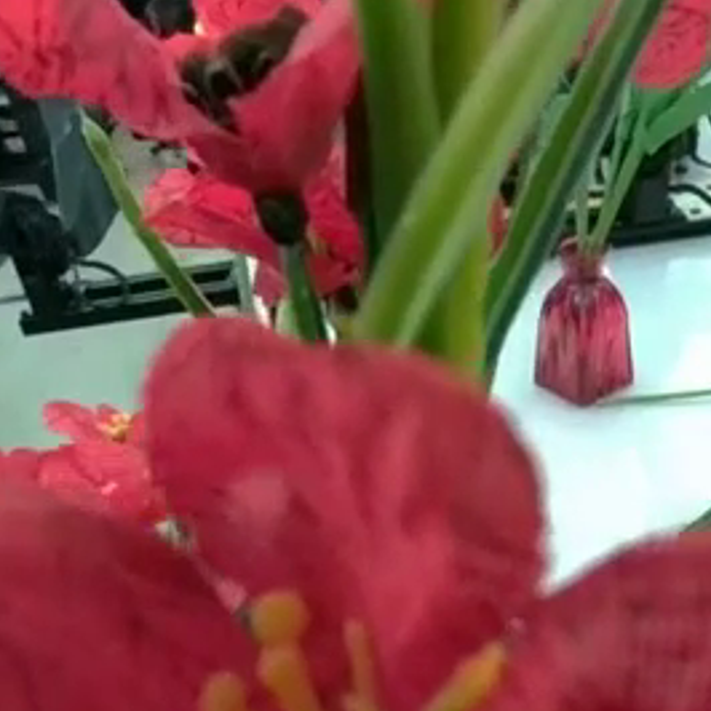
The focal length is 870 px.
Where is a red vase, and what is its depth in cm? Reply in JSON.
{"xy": [586, 319], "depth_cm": 60.2}
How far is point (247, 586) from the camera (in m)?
0.069
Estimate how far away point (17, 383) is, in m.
2.810
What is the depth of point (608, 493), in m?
0.549
